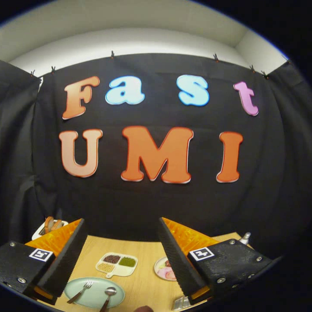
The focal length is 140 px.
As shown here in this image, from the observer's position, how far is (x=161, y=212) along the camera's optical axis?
74.0 centimetres

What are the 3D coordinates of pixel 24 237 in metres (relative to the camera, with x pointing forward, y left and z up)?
(0.518, 0.922, -0.711)

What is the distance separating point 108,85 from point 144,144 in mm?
468

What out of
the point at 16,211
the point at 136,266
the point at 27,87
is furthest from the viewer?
the point at 27,87

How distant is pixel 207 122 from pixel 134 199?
61.6 centimetres

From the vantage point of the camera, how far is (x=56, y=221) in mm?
410

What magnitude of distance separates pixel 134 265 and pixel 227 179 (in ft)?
2.20

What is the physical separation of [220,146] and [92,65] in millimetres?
999

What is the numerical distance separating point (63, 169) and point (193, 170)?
2.606ft

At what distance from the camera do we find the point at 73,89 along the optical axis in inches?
28.57

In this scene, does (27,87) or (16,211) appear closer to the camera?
(16,211)

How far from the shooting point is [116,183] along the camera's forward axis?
74.4 centimetres

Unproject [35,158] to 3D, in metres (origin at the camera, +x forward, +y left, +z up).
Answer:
(0.745, 0.847, -0.014)

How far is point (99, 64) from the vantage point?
2.352 ft

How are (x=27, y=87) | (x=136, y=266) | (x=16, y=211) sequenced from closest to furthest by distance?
(x=136, y=266), (x=16, y=211), (x=27, y=87)

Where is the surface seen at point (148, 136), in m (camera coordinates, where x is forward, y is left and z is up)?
(0.716, 0.038, 0.115)

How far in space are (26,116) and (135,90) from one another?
2.657 ft

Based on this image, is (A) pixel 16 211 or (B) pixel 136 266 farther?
(A) pixel 16 211

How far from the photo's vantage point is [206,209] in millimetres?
737

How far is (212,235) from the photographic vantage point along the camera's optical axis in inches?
29.40

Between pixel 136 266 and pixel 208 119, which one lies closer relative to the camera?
pixel 136 266

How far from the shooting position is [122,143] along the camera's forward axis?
2.397 feet

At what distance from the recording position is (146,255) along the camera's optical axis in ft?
1.66
